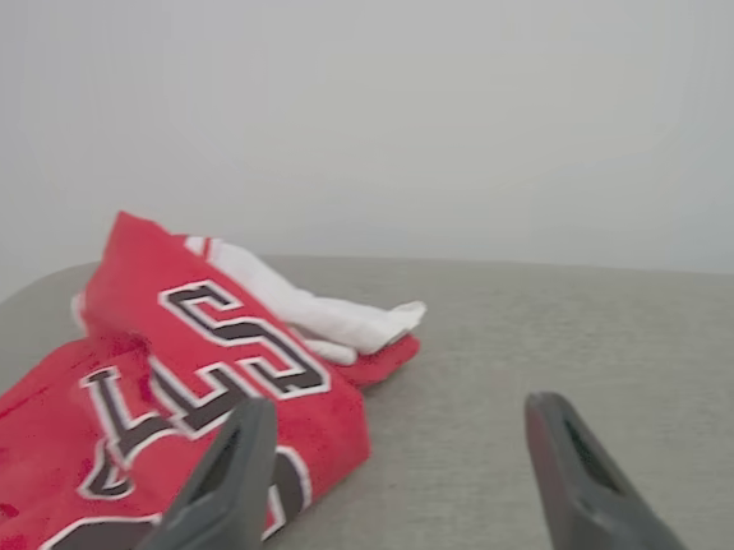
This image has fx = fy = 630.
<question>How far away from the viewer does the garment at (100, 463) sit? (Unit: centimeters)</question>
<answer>roughly 23.8 cm</answer>
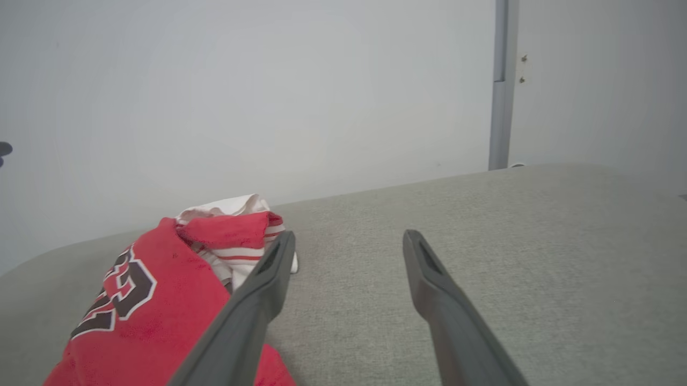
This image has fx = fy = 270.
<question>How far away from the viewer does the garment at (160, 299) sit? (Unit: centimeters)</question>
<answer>roughly 21.2 cm</answer>
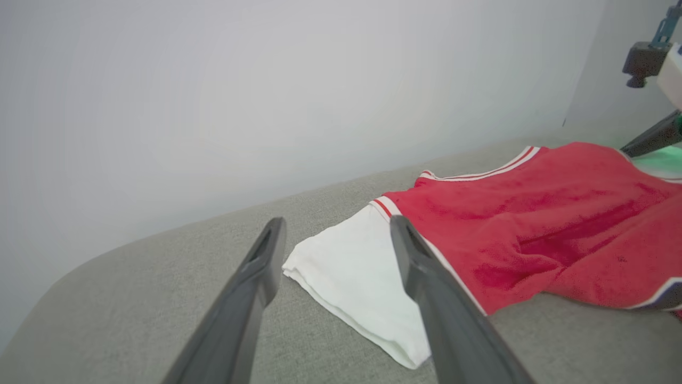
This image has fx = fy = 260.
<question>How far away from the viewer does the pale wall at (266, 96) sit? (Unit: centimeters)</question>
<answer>roughly 38.7 cm</answer>
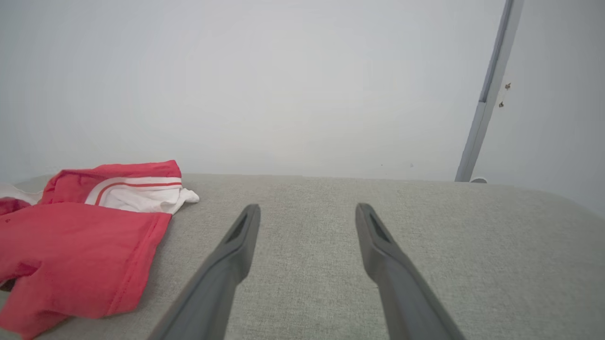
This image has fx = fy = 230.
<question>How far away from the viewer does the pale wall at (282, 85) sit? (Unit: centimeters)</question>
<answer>roughly 48.6 cm</answer>
